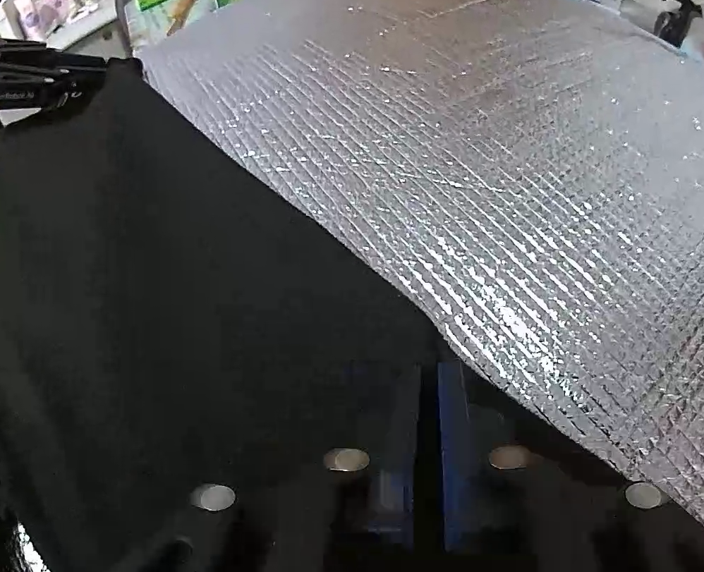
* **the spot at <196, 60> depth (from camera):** 26.1 cm
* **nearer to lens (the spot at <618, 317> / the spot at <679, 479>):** The spot at <679, 479>
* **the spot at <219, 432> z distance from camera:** 12.2 cm
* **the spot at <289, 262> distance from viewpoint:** 14.9 cm
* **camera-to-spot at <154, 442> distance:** 12.2 cm
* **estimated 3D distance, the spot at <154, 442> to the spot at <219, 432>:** 2.4 cm
